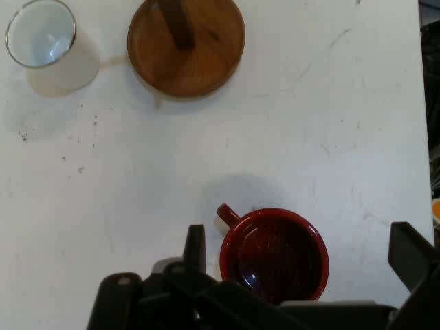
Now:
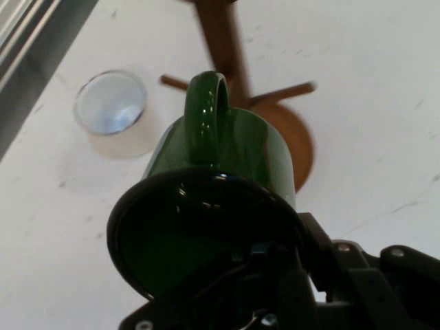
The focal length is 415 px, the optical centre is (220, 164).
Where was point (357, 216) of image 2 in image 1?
[304, 60]
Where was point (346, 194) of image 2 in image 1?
[288, 46]
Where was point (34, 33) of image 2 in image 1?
out of view
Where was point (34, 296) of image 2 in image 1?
[44, 242]
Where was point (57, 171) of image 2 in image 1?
[14, 127]
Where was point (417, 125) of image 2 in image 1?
out of view
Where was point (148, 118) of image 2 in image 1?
[82, 39]
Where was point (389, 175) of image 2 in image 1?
[319, 15]
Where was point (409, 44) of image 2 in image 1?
out of view
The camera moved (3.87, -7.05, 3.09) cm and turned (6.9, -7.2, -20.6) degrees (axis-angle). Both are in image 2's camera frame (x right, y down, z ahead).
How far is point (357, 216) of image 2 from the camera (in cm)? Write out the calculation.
In image 1: (304, 60)
Lens distortion: small
With the camera's turn undone = (304, 60) rotated by (-6.9, 7.2, 20.6) degrees = (380, 154)
Parallax in y = 154 - 216 = -62 px
Pixels from centre = 154 - 164 = -10 px
Depth = (focal length * move down - pixels from centre * move ahead) / parallax = (415 * (-7.05) - (-10) * 3.09) / (-62) = (-2925.75 - (-30.9)) / (-62) = -2894.85 / (-62) = 46.7 cm
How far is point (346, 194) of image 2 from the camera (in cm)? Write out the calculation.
In image 1: (288, 46)
Lens distortion: small
With the camera's turn undone = (288, 46) rotated by (-6.9, 7.2, 20.6) degrees = (369, 135)
Parallax in y = 135 - 194 = -59 px
Pixels from centre = 135 - 164 = -29 px
Depth = (focal length * move down - pixels from centre * move ahead) / parallax = (415 * (-7.05) - (-29) * 3.09) / (-59) = (-2925.75 - (-89.61)) / (-59) = -2836.14 / (-59) = 48.1 cm
